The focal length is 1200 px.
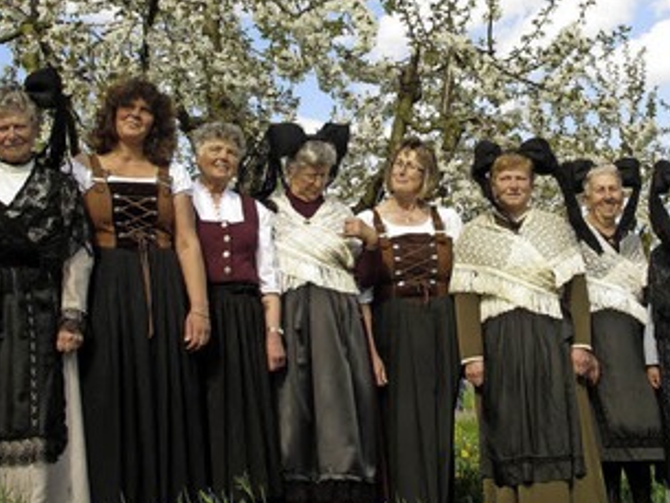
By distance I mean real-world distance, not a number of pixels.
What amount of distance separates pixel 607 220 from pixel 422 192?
954mm

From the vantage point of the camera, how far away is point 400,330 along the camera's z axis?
17.7 ft

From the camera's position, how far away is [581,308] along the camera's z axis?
206 inches

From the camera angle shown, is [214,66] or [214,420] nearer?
[214,420]

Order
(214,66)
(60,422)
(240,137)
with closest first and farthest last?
(60,422) < (240,137) < (214,66)

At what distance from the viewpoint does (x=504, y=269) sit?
17.0 ft

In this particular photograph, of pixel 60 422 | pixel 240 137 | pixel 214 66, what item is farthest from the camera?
pixel 214 66

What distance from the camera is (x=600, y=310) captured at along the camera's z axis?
5541 mm

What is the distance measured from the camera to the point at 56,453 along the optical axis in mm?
4449

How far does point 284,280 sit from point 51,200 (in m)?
1.17

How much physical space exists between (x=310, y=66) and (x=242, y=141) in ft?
6.51

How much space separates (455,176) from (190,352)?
11.8 feet

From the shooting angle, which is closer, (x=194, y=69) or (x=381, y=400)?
(x=381, y=400)

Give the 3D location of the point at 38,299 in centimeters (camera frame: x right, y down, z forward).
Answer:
(-109, 18, 450)

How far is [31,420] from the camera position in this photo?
4.40m

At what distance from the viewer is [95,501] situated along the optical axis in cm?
461

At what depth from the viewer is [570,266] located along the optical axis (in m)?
5.19

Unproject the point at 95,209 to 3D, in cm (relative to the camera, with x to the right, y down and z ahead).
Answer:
(-94, -16, 479)

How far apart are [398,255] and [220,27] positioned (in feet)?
8.23

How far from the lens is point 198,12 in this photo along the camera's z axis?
7.10 m

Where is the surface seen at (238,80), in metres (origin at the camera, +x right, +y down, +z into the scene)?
(-0.54, -0.97, 6.81)

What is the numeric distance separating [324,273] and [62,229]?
4.03 feet

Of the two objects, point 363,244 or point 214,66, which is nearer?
point 363,244
